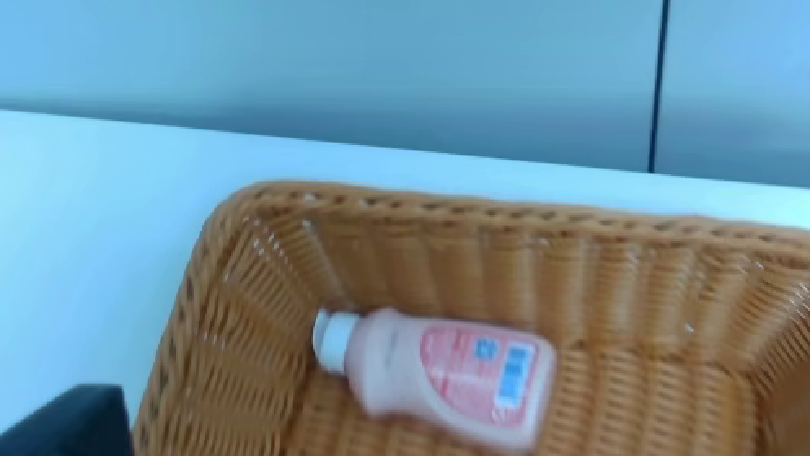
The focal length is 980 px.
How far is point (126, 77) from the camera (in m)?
0.546
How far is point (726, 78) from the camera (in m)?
0.480
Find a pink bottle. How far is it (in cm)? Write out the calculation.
Position in the image: (473, 380)
Edges: (313, 346), (547, 398)
Span in the image = √((547 - 313)² + (398 - 346)²) = 240 px
True span ≈ 11.2 cm
Distance = focal length · true span / span in the image = 980 · 11.2 / 240 = 45.7 cm
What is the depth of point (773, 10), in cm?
42.6
